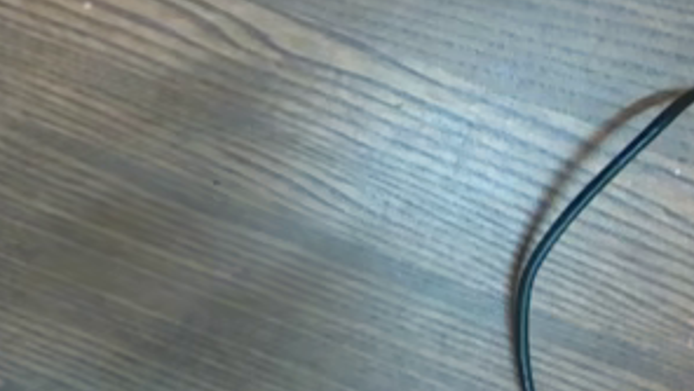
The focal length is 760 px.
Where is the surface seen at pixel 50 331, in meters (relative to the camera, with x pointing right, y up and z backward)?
(-0.108, -0.049, -0.277)

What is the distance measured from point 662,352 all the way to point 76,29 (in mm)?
251

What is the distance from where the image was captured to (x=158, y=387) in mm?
280

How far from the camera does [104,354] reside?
27.8 centimetres

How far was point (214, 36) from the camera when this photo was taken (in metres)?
0.28

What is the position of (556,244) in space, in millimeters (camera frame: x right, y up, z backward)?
(79, -18, -291)

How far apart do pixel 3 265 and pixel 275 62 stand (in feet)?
0.41

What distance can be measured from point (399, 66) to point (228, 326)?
0.12m

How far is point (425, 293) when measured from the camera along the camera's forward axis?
0.29 m

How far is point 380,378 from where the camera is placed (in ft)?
0.94

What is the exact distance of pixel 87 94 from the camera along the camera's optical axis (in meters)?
0.28

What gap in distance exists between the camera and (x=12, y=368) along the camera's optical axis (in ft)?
0.91

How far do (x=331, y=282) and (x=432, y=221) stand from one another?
4.4cm

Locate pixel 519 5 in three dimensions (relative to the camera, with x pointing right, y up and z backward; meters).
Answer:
(0.066, 0.073, -0.289)

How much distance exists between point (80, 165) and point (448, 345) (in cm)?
15.1

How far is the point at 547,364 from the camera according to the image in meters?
0.29

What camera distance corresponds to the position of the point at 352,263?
0.28 meters

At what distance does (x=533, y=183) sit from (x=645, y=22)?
0.08 meters
